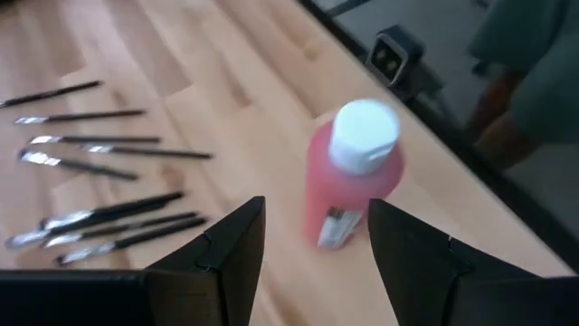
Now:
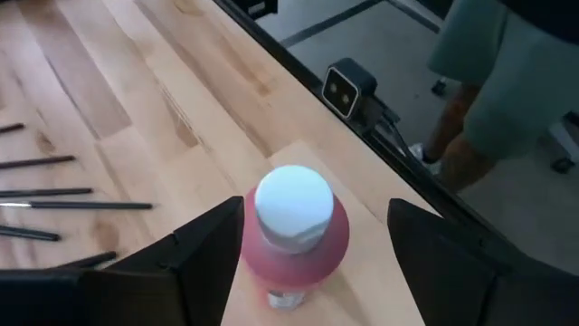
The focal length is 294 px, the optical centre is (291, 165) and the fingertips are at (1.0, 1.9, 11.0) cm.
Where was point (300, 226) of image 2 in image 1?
[370, 146]
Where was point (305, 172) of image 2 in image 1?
[374, 108]
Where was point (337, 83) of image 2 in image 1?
[386, 49]
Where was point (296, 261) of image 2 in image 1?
[358, 182]
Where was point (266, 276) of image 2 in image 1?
[332, 196]
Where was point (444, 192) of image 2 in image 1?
[484, 160]
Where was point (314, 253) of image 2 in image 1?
[374, 177]
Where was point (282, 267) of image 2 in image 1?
[346, 185]
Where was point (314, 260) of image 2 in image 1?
[373, 183]
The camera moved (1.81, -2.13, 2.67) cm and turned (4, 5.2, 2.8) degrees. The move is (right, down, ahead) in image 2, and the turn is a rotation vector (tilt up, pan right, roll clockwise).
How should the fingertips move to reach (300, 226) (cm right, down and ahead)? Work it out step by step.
In image 1: (370, 146)
Lens distortion: small
With the camera's turn undone = (370, 146) rotated by (-4, -5.2, -2.8) degrees = (341, 164)
Disparity in y = 164 − 226 = -62 px
Pixels from centre = 164 − 165 = -1 px
Depth = (focal length × move down − pixels from centre × move ahead) ÷ disparity = (294 × (-2.13) − (-1) × 2.67) ÷ (-62) = (-626.22 − (-2.67)) ÷ (-62) = -623.55 ÷ (-62) = 10.1 cm
Right of the camera = (x − centre x) × depth ÷ focal length = (300 − 291) × 10.1 ÷ 294 = 0.3 cm
Down from the camera = (y − centre y) × depth ÷ focal length = (226 − 165) × 10.1 ÷ 294 = 2.1 cm
Offset = (right, down, depth) − fingertips = (0.3, 2.1, 10.1) − (1.0, 1.9, 11.0) = (-0.7, 0.2, -0.9) cm
Between the fingers? yes
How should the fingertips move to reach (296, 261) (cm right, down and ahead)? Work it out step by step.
In image 1: (358, 182)
Lens distortion: small
With the camera's turn undone = (358, 182) rotated by (-4, -5.2, -2.8) degrees = (332, 200)
Disparity in y = 200 − 261 = -61 px
Pixels from centre = 200 − 165 = 35 px
Depth = (focal length × move down − pixels from centre × move ahead) ÷ disparity = (294 × (-2.13) − 35 × 2.67) ÷ (-61) = (-626.22 − 93.45) ÷ (-61) = -719.67 ÷ (-61) = 11.8 cm
Right of the camera = (x − centre x) × depth ÷ focal length = (296 − 291) × 11.8 ÷ 294 = 0.2 cm
Down from the camera = (y − centre y) × depth ÷ focal length = (261 − 165) × 11.8 ÷ 294 = 3.9 cm
Offset = (right, down, depth) − fingertips = (0.2, 3.9, 11.8) − (1.0, 1.9, 11.0) = (-0.8, 2.0, 0.8) cm
Between the fingers? no
